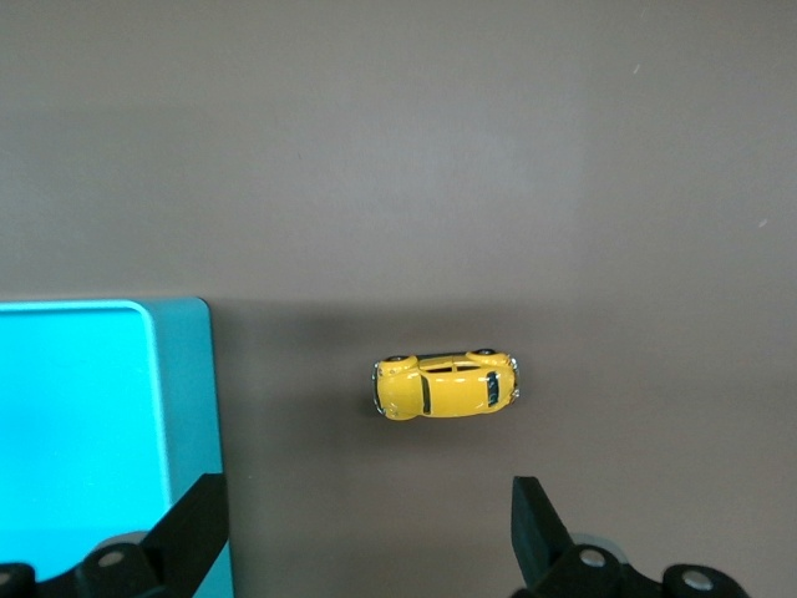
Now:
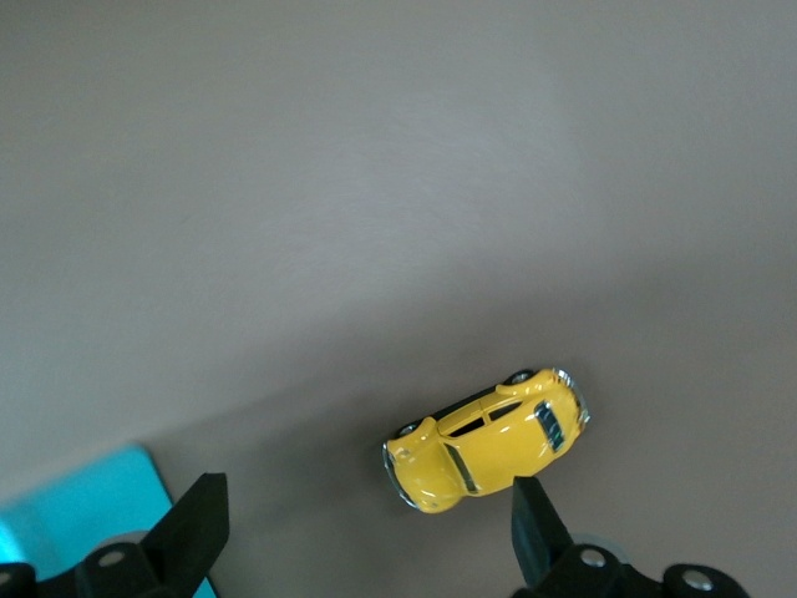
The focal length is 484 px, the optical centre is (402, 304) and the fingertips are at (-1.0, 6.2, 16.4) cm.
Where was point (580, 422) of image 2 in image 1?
[512, 396]
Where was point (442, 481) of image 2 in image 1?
[408, 399]
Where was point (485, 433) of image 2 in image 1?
[449, 377]
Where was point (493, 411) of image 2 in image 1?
[460, 366]
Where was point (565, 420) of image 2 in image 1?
[504, 390]
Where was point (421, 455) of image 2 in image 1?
[400, 378]
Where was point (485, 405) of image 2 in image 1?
[455, 360]
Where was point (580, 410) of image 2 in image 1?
[515, 388]
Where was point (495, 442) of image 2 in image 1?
[452, 386]
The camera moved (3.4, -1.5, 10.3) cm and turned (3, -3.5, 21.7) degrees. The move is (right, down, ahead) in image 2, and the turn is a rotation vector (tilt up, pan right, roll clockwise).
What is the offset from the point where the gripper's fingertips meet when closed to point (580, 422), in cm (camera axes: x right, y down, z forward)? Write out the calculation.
Same point in image 1: (512, 396)
Lens distortion: small
Without the rotation = (512, 396) rotated by (-3, 3.5, -21.7) degrees = (576, 369)
Parallax in y = 369 - 422 = -53 px
Pixels from centre = 369 - 304 = 65 px
Depth = (focal length * move down - pixels from centre * move ahead) / parallax = (484 * (-1.5) - 65 * 10.3) / (-53) = (-726 - 669.5) / (-53) = -1395.5 / (-53) = 26.3 cm
Right of the camera = (x - centre x) * depth / focal length = (580 - 402) * 26.3 / 484 = 9.7 cm
Down from the camera = (y - centre y) * depth / focal length = (422 - 304) * 26.3 / 484 = 6.4 cm
Offset = (right, down, depth) - fingertips = (9.7, 6.4, 26.3) - (-1.0, 6.2, 16.4) = (10.7, 0.2, 9.9) cm
If I closed now, would that point be between the fingertips? no
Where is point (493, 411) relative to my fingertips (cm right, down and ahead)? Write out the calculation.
Same point in image 1: (460, 366)
Lens distortion: small
Without the rotation = (460, 366) rotated by (-3, 3.5, -21.7) degrees = (514, 360)
Parallax in y = 360 - 411 = -51 px
Pixels from centre = 360 - 304 = 56 px
Depth = (focal length * move down - pixels from centre * move ahead) / parallax = (484 * (-1.5) - 56 * 10.3) / (-51) = (-726 - 576.8) / (-51) = -1302.8 / (-51) = 25.5 cm
Right of the camera = (x - centre x) * depth / focal length = (493 - 402) * 25.5 / 484 = 4.8 cm
Down from the camera = (y - centre y) * depth / focal length = (411 - 304) * 25.5 / 484 = 5.6 cm
Offset = (right, down, depth) - fingertips = (4.8, 5.6, 25.5) - (-1.0, 6.2, 16.4) = (5.8, -0.6, 9.1) cm
If I closed now, would that point be between the fingertips? no
